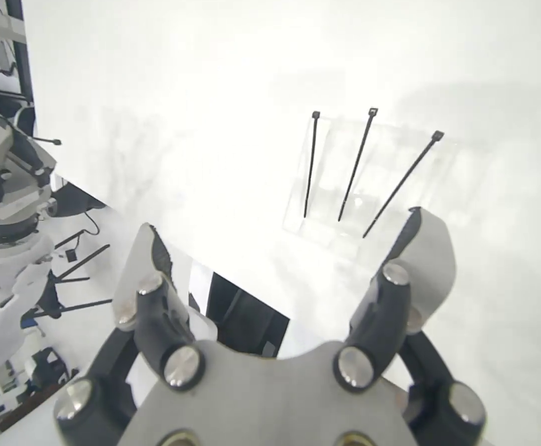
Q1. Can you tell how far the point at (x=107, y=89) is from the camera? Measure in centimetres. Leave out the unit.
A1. 33.9

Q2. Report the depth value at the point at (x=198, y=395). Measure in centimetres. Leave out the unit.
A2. 5.5

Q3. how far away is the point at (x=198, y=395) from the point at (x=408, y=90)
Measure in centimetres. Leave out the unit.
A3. 20.6

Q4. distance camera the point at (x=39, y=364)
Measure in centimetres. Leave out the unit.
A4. 349.8

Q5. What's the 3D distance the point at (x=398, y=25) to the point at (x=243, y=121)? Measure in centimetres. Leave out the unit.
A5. 14.6

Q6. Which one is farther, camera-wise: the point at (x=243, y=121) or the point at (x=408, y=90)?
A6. point at (x=243, y=121)

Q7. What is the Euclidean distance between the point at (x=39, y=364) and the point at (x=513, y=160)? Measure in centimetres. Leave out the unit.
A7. 535.1

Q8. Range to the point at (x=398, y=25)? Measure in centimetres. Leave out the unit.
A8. 14.8

